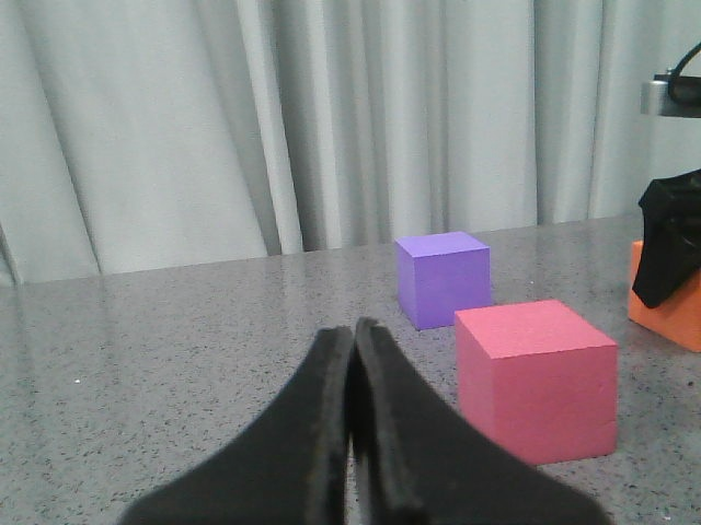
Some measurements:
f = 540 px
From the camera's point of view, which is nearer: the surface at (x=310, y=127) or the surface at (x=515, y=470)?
The surface at (x=515, y=470)
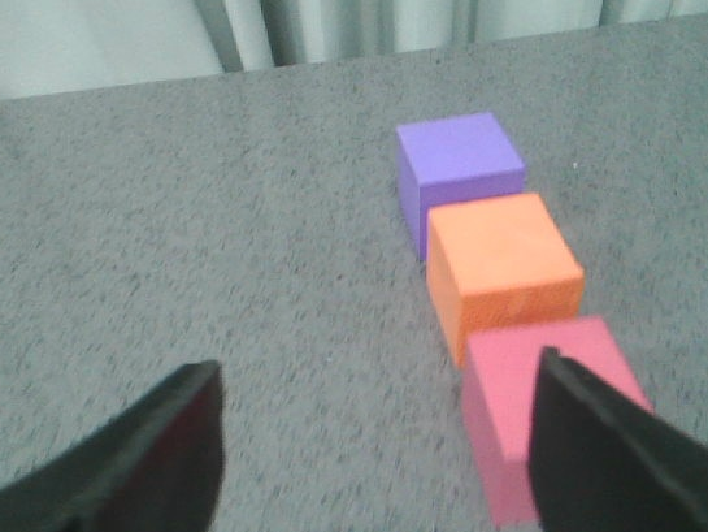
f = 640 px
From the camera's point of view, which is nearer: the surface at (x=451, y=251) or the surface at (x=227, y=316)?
The surface at (x=451, y=251)
